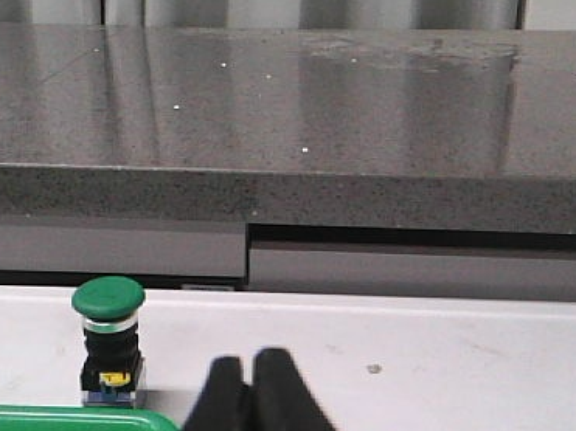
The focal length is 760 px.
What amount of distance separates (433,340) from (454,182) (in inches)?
4.16

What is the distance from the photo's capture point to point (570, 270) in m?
0.559

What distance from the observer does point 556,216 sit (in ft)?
1.727

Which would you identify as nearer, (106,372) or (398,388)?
(106,372)

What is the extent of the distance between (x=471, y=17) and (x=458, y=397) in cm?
78.3

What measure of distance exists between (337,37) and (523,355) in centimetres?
62.7

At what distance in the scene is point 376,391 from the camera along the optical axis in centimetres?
45.8

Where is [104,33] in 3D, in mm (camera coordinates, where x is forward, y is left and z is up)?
(1039, 252, 251)

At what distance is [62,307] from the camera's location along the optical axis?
21.10 inches

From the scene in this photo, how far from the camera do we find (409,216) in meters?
0.528

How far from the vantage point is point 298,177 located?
52.0cm

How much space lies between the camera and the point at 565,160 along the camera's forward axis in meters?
0.557

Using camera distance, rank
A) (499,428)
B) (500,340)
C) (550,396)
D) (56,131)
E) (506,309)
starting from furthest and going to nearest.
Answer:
(56,131), (506,309), (500,340), (550,396), (499,428)

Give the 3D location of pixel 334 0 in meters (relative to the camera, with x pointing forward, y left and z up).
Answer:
(1.137, -0.069, 0.319)

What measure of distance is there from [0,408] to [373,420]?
0.200 meters

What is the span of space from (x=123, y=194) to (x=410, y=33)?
0.662 m

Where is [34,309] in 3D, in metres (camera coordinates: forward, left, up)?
(0.532, 0.178, -0.066)

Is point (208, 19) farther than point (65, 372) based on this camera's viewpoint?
Yes

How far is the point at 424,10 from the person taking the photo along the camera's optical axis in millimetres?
1109

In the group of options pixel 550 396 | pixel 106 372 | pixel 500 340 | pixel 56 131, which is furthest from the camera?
pixel 56 131

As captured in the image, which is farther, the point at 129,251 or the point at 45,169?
the point at 129,251

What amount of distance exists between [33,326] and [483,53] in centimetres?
64.3

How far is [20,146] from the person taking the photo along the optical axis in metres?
0.560
